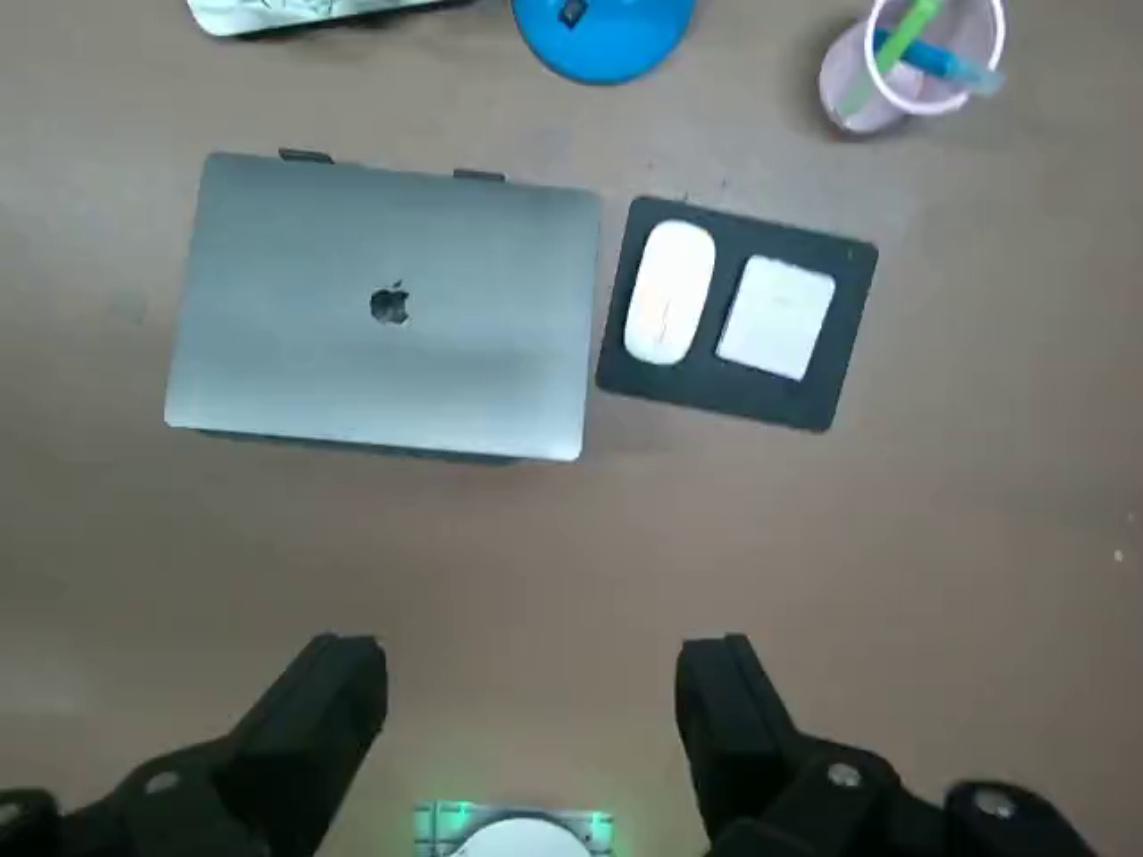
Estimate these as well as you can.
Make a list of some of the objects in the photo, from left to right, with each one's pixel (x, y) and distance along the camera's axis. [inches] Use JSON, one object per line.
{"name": "silver laptop", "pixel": [322, 302], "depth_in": 20.2}
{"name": "blue round object", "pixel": [590, 41], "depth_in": 20.5}
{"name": "white computer mouse", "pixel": [674, 275], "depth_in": 21.5}
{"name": "black mouse pad", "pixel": [702, 381], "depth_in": 23.2}
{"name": "white rectangular device", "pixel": [777, 313], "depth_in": 22.1}
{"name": "blue marker", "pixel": [931, 59], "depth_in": 18.1}
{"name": "white pen cup", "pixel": [976, 31], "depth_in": 18.0}

